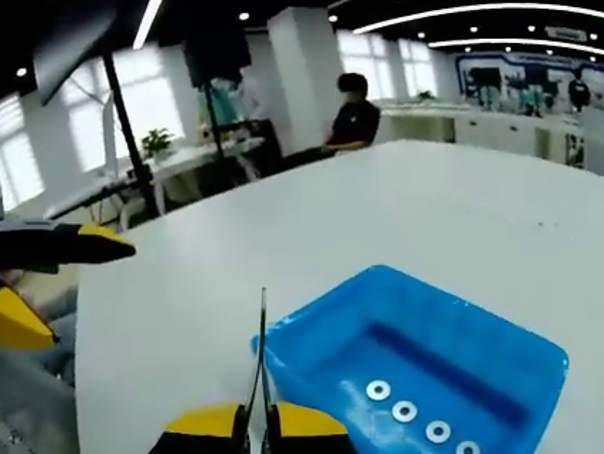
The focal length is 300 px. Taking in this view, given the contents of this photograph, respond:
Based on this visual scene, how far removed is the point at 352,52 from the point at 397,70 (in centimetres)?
104.8

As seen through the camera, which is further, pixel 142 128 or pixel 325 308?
pixel 142 128

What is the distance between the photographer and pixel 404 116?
10.122 ft

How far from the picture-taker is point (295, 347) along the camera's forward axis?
0.635ft

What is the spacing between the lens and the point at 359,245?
38.4cm

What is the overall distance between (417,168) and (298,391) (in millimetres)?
672

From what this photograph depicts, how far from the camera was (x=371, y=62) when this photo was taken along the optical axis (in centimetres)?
475.5

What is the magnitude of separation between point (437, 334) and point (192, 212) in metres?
0.591

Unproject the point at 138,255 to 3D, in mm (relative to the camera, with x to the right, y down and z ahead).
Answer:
(-287, 47, 475)

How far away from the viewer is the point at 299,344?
7.71 inches

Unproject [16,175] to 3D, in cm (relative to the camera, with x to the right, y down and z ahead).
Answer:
(-360.6, -81.1, 256.5)

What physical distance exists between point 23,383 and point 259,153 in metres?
2.391

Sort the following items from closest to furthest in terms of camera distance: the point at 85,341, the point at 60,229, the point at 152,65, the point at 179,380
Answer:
the point at 60,229, the point at 179,380, the point at 85,341, the point at 152,65

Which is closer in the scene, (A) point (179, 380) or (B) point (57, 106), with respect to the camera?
(A) point (179, 380)

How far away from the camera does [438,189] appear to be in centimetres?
54.1

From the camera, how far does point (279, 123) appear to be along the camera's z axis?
4.277m

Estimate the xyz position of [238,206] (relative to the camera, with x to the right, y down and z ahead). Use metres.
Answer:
(-0.133, -0.043, 0.626)

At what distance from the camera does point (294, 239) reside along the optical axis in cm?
43.0

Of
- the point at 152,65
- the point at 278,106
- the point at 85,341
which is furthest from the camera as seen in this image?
the point at 278,106

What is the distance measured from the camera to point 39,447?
0.385ft

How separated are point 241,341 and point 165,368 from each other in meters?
0.073

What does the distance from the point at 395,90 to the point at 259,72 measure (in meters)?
2.611
